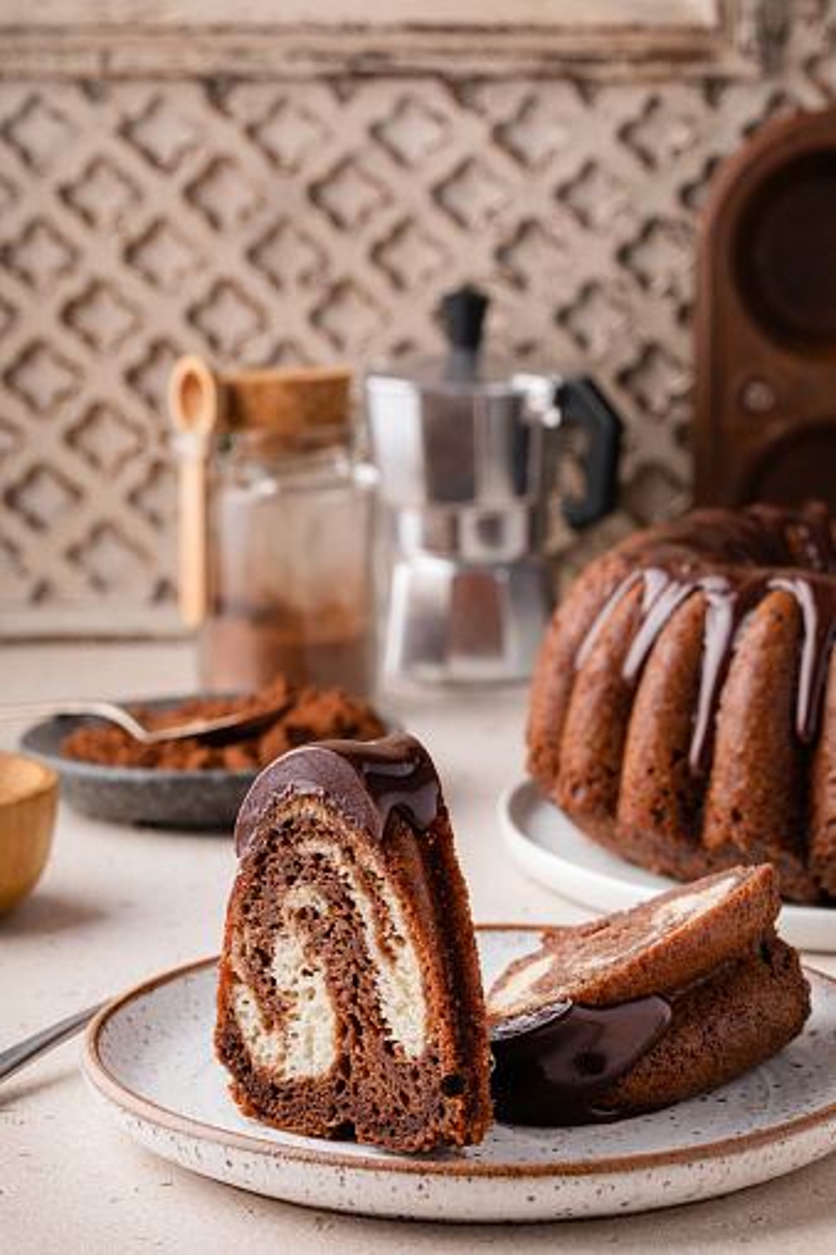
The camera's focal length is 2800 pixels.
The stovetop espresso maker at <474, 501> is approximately 9.8 centimetres in width.
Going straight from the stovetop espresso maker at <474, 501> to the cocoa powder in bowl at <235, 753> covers 25.7 centimetres.
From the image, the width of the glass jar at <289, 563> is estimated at 6.6 centimetres.
